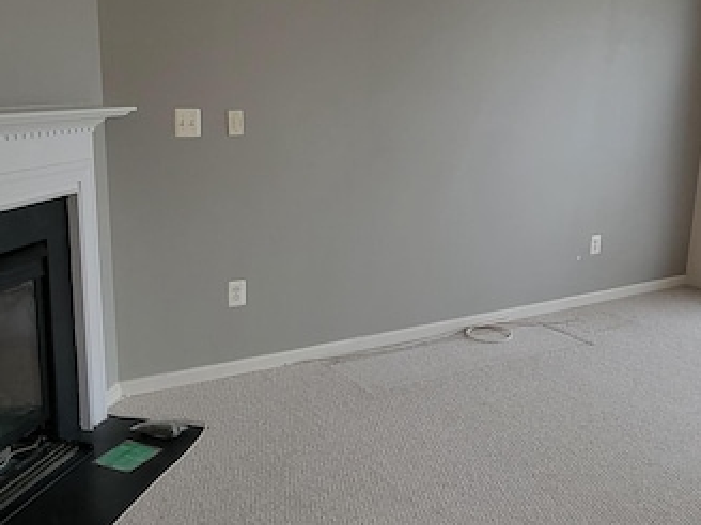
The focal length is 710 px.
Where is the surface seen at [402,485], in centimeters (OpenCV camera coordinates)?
(18, 75, 243)

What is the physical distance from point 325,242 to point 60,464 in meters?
1.51

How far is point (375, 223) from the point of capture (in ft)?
11.7

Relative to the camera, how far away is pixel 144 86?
2.81 metres

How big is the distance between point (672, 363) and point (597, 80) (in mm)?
1693

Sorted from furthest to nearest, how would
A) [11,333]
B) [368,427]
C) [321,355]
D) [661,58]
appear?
[661,58]
[321,355]
[368,427]
[11,333]

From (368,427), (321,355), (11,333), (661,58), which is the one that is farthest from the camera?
(661,58)

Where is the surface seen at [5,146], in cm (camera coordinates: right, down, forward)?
(-102, -35, 215)

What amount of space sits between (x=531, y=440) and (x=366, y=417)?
66 centimetres

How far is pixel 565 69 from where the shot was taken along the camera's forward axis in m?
3.99

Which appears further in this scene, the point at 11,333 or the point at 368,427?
the point at 368,427

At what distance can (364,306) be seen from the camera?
3640 millimetres

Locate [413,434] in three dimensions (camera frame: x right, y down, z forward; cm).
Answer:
(25, 67, 278)

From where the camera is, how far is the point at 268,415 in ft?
9.61

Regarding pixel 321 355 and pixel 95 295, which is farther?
pixel 321 355

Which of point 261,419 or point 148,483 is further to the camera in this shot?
point 261,419

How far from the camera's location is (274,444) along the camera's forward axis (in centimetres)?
269

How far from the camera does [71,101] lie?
2.49m

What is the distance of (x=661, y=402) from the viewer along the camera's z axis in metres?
3.10

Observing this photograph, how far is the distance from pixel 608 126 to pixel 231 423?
288 cm

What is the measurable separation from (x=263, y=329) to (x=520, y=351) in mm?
1338

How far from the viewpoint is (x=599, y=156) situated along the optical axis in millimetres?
4286

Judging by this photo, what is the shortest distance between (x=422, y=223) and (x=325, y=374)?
0.95 meters
